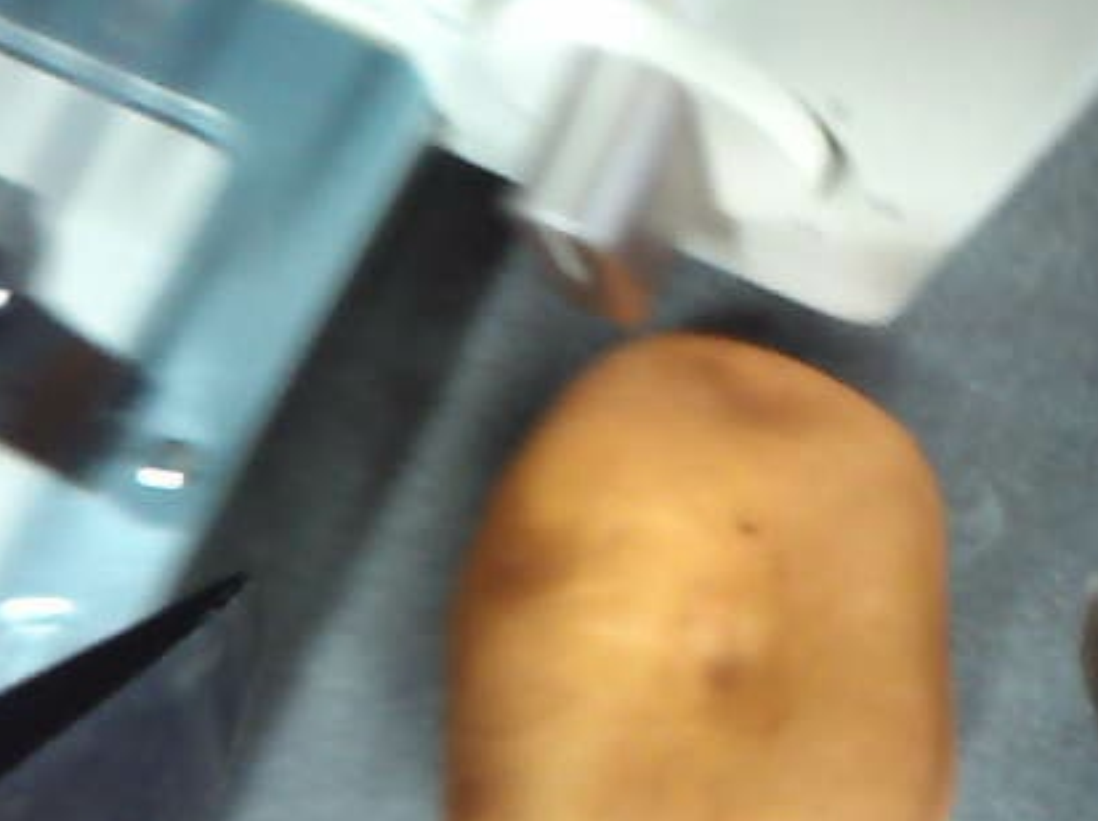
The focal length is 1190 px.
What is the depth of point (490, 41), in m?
0.107
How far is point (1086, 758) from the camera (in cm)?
18.0
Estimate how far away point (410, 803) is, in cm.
17.8
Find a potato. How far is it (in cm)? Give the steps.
Location: (700, 673)
Edges: (445, 674), (950, 674)
Apparent size = 950 − 445 = 505 px
True size ≈ 5.9 cm
Depth = focal length × true size ÷ apparent size = 1190 × 5.9 ÷ 505 = 13.9 cm
